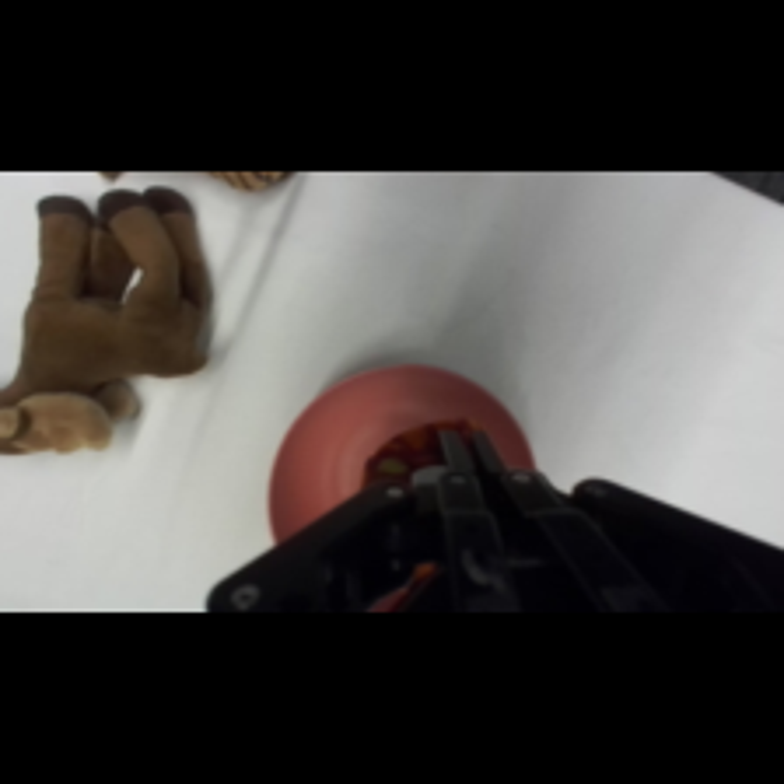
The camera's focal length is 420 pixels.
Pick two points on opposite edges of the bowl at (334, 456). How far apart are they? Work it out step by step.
Physical size ≈ 14.9 cm
Edges: (275, 470), (500, 403)
Size in the image = √((500 - 275)² + (470 - 403)²) = 235 px
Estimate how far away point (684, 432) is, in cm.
33.3
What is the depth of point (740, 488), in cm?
34.0
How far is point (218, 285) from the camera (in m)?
0.308
